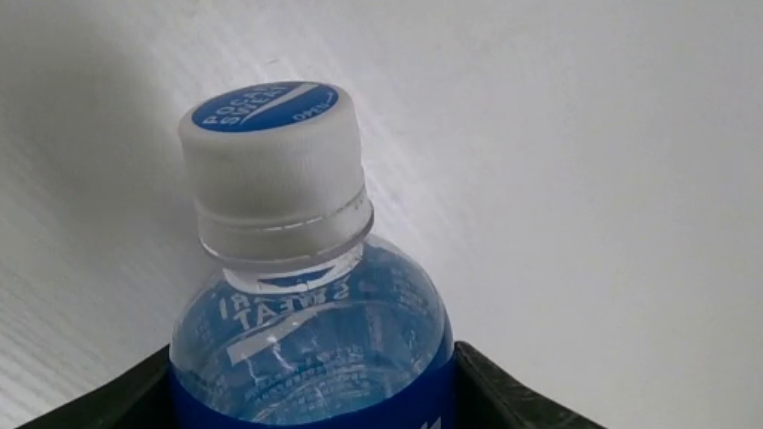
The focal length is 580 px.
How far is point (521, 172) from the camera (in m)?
0.23
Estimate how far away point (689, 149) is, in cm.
26.3
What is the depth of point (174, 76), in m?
0.16
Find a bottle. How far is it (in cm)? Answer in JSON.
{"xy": [312, 349], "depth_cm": 10.0}
